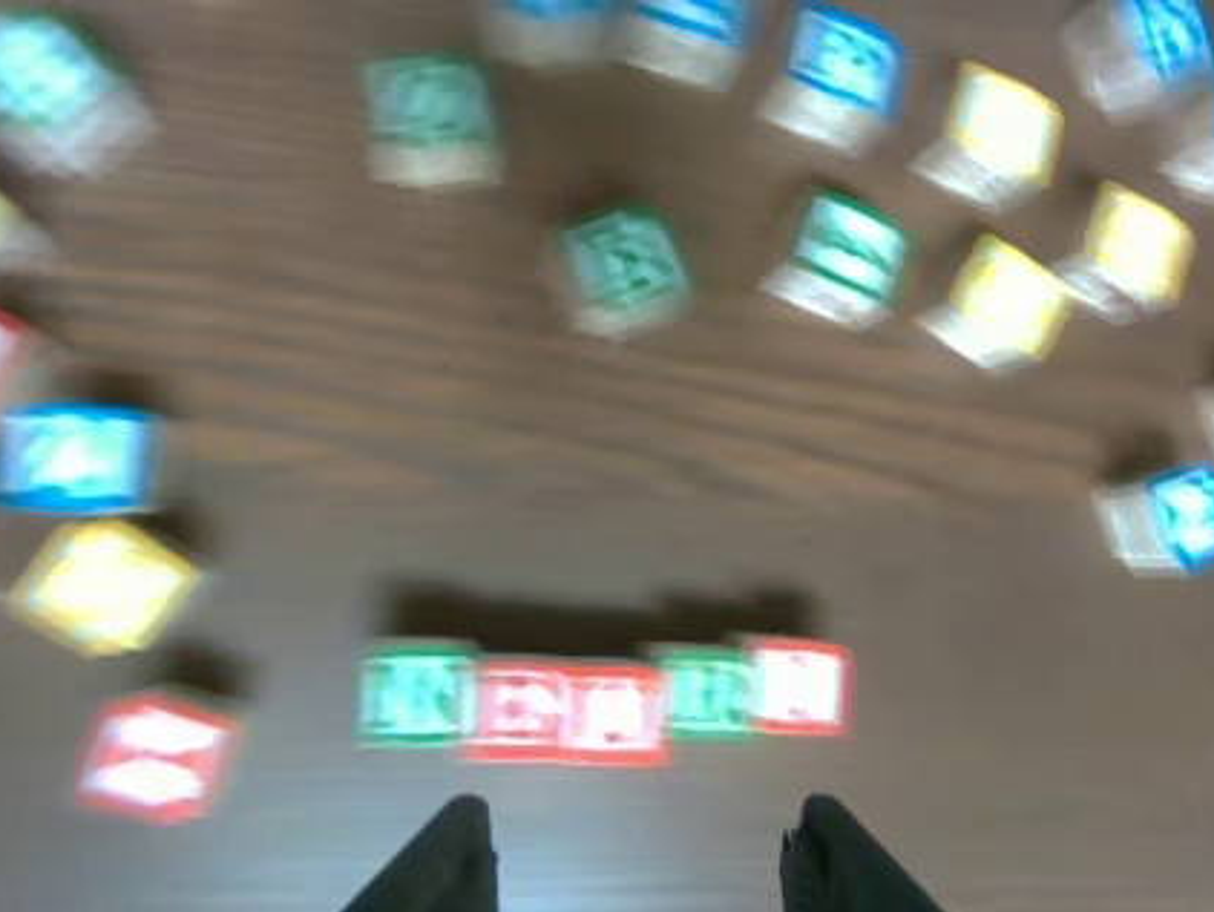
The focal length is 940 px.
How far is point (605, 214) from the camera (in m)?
0.332
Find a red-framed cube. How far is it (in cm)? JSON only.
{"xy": [804, 666], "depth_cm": 30.7}
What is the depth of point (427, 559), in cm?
31.5
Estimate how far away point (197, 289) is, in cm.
30.5
